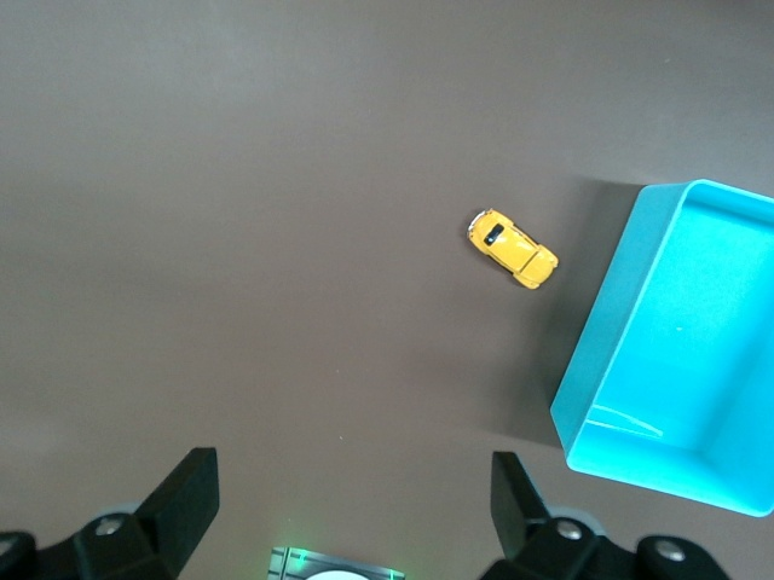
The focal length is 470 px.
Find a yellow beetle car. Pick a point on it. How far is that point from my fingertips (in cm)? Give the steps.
Where the fingertips would meet: pixel (359, 462), depth ≈ 16.4 cm
Yellow beetle car: pixel (492, 232), depth ≈ 51.0 cm
Ahead = object depth − fingertip depth = 51.0 − 16.4 = 34.6 cm
Right of the fingertips ≈ 12.3 cm
Down from the fingertips ≈ -12.4 cm
Total distance = √(ahead² + right² + down²) = √(34.6² + 12.3² + (-12.4)²) = 38.8 cm
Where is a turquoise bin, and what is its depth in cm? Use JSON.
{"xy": [662, 407], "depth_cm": 58.5}
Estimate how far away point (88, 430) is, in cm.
62.1
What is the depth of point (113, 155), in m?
0.524
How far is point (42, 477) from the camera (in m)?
0.644
